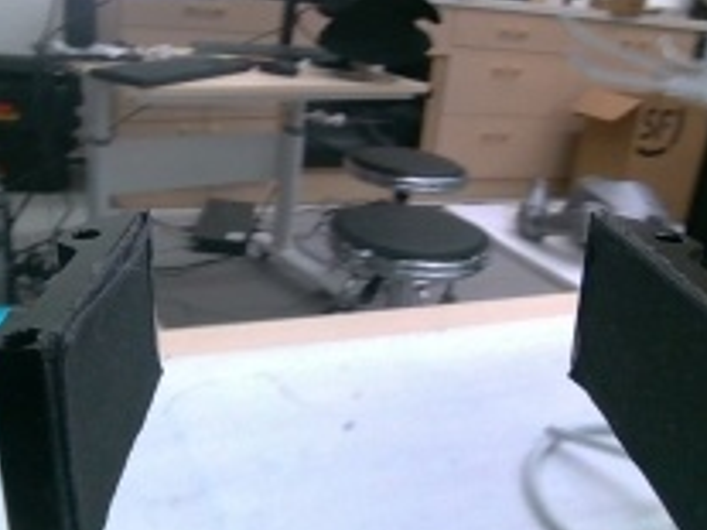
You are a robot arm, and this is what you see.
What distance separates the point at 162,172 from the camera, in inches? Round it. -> 76 inches
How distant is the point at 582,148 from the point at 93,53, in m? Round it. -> 2.32 metres
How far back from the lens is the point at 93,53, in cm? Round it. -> 160 centimetres
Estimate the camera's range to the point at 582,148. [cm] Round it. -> 330 centimetres
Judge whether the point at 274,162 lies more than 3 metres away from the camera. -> no
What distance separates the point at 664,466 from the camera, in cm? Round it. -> 9 centimetres
